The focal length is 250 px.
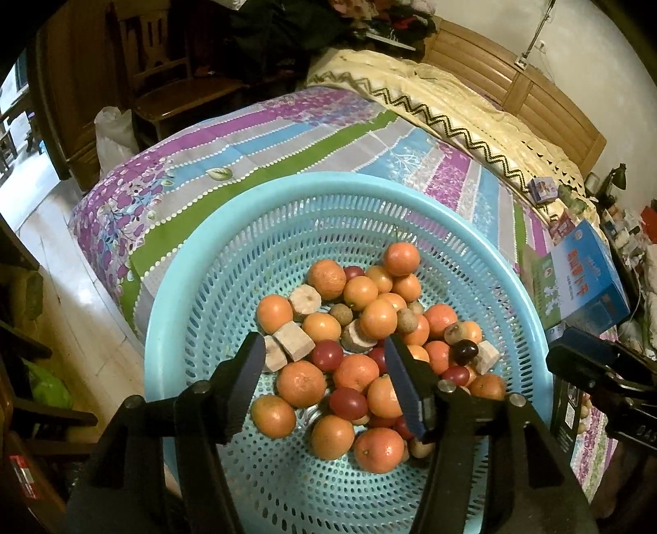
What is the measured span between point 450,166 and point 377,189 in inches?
17.36

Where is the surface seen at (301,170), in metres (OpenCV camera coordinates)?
(-0.043, -0.169, 0.388)

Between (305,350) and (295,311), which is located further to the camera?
(295,311)

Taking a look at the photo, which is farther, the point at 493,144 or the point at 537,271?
the point at 493,144

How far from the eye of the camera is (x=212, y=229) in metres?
0.163

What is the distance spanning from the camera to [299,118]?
0.507 meters

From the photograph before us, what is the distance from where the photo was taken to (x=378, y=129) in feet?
1.784

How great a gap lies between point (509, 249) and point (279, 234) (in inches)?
18.80

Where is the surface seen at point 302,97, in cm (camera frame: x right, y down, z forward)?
(-7.5, -51.9, 61.2)

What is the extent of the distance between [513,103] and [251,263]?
187.0 cm

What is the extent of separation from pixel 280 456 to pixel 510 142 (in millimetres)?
1179

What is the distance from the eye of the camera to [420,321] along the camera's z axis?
0.851ft

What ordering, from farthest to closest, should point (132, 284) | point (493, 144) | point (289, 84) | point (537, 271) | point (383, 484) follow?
point (289, 84) → point (493, 144) → point (537, 271) → point (132, 284) → point (383, 484)

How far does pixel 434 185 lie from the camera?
482 mm

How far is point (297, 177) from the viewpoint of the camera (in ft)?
0.725

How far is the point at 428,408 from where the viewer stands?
6.8 cm

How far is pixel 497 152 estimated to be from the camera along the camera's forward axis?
605 millimetres
